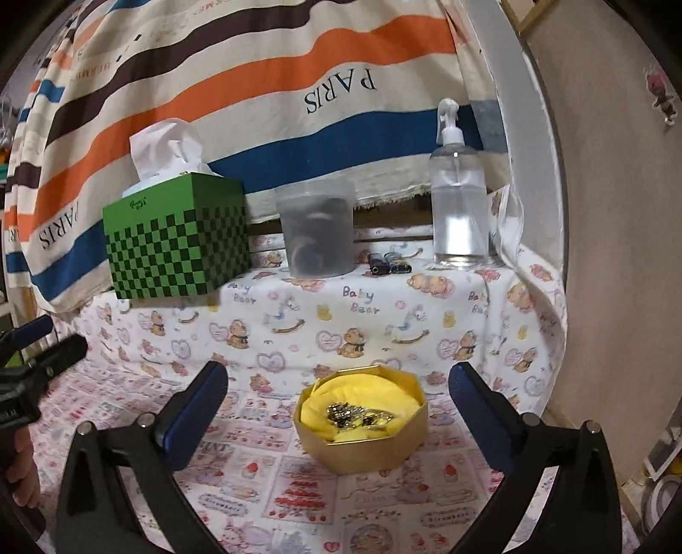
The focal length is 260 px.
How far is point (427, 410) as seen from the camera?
19.8 cm

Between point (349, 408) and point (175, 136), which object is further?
point (175, 136)

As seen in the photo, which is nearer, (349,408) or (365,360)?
(349,408)

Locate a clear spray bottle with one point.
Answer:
(458,200)

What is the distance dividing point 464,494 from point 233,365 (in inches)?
11.31

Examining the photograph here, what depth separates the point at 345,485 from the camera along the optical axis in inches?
6.57

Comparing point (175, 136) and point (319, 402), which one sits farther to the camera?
point (175, 136)

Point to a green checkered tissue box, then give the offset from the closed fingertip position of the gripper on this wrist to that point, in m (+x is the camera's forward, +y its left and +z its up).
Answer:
(179, 243), offset (0.110, 0.172, 0.084)

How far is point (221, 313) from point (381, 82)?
349mm

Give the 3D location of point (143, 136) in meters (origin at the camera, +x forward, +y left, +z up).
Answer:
(0.251, 0.285, 0.220)

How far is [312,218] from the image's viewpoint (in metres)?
0.265

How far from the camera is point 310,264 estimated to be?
10.99 inches

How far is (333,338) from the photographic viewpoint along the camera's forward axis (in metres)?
0.279

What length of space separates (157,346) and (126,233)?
164 mm

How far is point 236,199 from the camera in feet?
1.072

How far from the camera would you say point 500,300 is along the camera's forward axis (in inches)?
9.21

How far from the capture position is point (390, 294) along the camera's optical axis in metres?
0.253

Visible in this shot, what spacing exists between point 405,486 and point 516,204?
1.005ft

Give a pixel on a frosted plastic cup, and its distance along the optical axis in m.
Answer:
[317, 227], 0.267 m

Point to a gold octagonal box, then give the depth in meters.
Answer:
(362,443), 0.169 meters

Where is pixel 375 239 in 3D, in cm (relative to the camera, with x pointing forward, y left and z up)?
(36.6, -5.2, 6.9)
